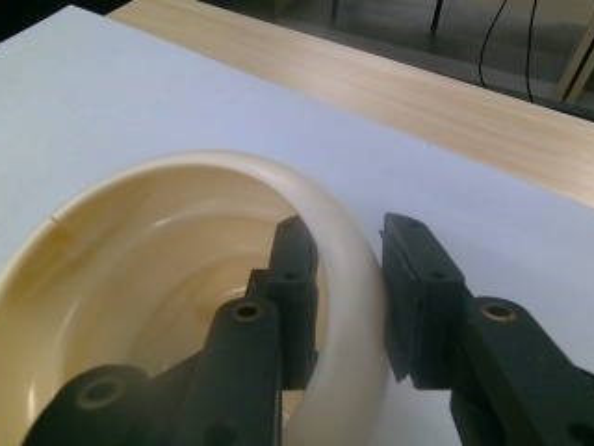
Input: Going by depth from the camera, is the cup at column 151, row 298 the nearer one relative to the surface at column 477, row 106? Reply YES or NO.
Output: YES
Input: Tell me which of the surface at column 283, row 95 and the surface at column 180, row 19 is more distant from the lens.
Output: The surface at column 180, row 19
Input: In the actual world, the cup at column 151, row 298 is how far from the surface at column 62, row 168?
Output: Approx. 14.7 cm
Input: I want to know how far the surface at column 62, row 168 is from the camera.
Output: Approx. 26.9 cm
Input: The surface at column 195, row 184 is how far from the camera?
Output: Approx. 16.4 cm
Input: Give me the depth of the surface at column 418, row 313.
Output: Approx. 7.4 cm
